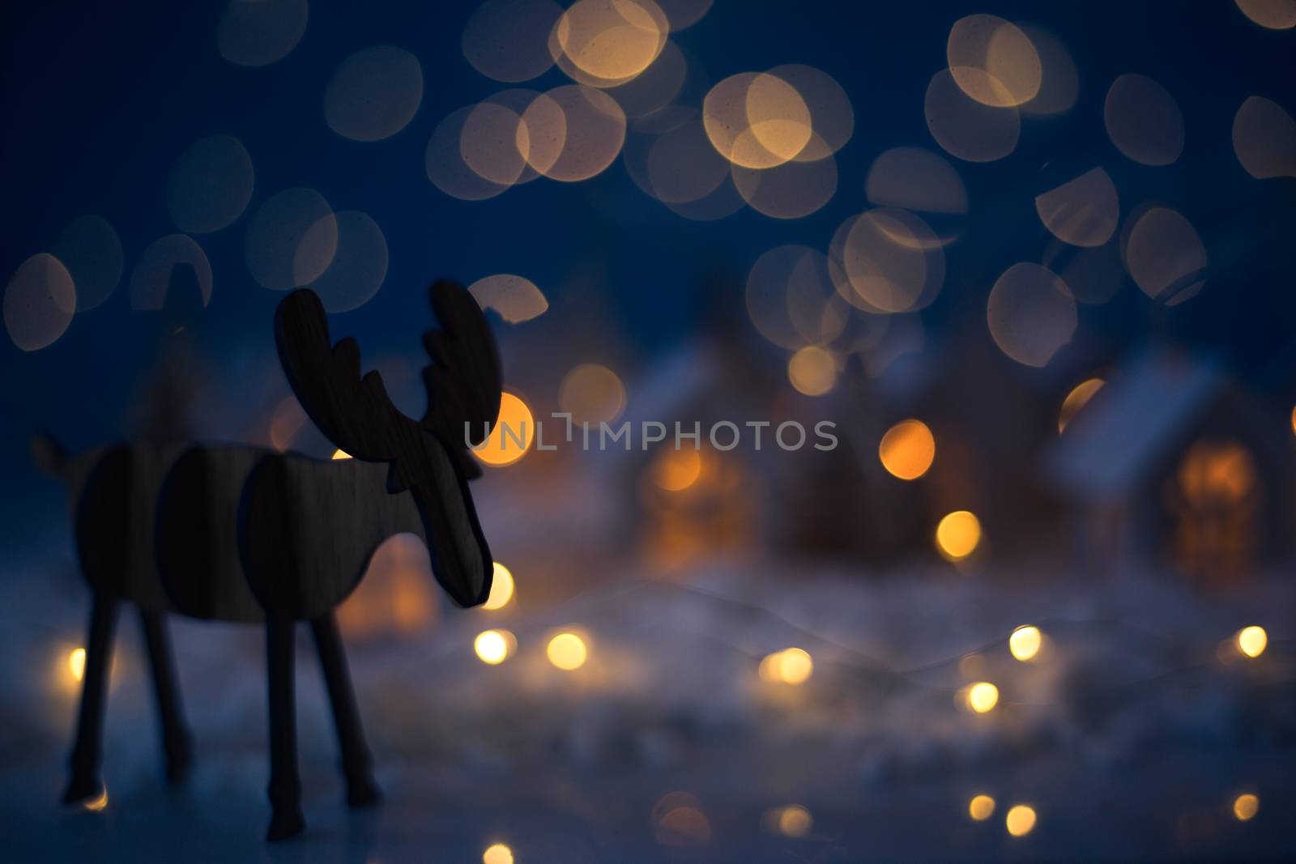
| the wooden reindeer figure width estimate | 117mm |
